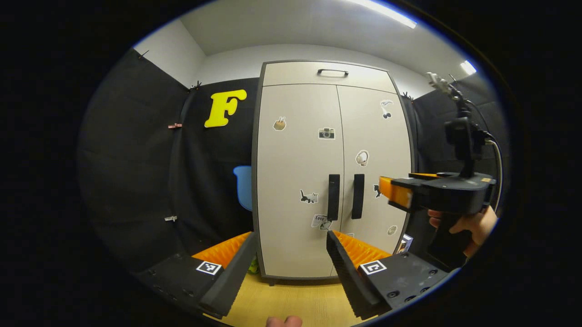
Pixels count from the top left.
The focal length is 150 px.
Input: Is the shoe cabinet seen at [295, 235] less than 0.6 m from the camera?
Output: yes
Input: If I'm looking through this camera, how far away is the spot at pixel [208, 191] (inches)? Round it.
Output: roughly 32 in
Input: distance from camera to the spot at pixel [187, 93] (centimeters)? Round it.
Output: roughly 81 cm
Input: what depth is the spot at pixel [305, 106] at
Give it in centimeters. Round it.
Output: roughly 42 cm
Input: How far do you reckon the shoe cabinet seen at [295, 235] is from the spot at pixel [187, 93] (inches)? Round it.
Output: roughly 51 in
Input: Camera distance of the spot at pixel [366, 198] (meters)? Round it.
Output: roughly 0.40 m
